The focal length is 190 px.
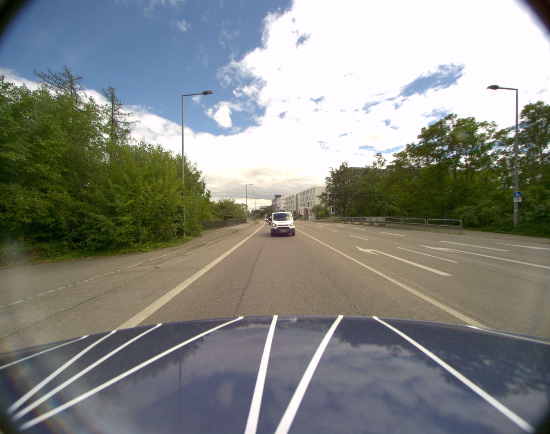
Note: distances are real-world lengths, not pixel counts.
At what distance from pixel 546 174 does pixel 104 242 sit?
33.6 metres

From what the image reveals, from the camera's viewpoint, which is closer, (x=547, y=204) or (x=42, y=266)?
(x=42, y=266)

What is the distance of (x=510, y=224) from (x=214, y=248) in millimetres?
19840

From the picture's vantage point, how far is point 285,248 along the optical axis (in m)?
10.5

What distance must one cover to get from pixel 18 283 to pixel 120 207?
416cm

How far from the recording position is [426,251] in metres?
8.59

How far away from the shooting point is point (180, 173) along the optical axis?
1544 cm

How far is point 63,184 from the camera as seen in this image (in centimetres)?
1142

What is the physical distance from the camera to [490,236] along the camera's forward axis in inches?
512

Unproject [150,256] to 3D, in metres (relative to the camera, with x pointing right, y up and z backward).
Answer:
(-6.10, -1.83, -9.40)

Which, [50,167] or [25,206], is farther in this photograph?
[50,167]

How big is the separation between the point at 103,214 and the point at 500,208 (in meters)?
26.7

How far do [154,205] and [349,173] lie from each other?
1800 inches

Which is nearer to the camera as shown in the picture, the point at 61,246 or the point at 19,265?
the point at 19,265

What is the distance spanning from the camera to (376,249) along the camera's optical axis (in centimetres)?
950

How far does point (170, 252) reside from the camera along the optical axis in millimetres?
10328

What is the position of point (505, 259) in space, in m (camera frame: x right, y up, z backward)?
(8.17, -1.44, -6.87)

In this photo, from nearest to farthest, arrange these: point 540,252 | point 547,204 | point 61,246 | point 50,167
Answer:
point 540,252 < point 61,246 < point 50,167 < point 547,204

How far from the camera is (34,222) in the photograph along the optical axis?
852cm

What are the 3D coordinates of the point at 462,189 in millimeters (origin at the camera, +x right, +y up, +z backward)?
(17003, 2703, -17600)

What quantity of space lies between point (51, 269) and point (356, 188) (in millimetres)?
47938

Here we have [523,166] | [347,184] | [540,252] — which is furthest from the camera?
[347,184]

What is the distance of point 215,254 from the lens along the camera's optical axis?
9.11 meters
